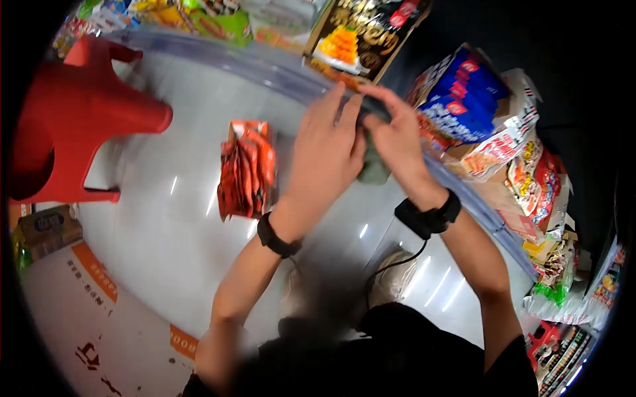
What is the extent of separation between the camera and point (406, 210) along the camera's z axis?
0.934 feet

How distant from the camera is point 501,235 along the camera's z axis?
17.12 inches

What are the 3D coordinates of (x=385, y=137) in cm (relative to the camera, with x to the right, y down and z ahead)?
(7.4, -7.1, 21.8)

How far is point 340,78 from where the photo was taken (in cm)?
26.8

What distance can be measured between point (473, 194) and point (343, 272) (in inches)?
15.47

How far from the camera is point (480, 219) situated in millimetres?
430

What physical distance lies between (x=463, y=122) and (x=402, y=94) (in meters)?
0.14

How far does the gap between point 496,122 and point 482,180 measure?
0.12 metres

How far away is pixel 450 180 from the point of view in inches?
14.63

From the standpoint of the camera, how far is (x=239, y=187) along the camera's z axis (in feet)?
1.11

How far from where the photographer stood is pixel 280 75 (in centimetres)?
32.4

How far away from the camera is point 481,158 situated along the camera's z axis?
26.6 centimetres

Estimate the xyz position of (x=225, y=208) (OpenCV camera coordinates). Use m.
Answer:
(-0.162, 0.016, 0.323)

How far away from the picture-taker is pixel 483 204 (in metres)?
0.38

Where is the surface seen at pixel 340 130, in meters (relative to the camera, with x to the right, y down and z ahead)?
(0.022, -0.076, 0.217)
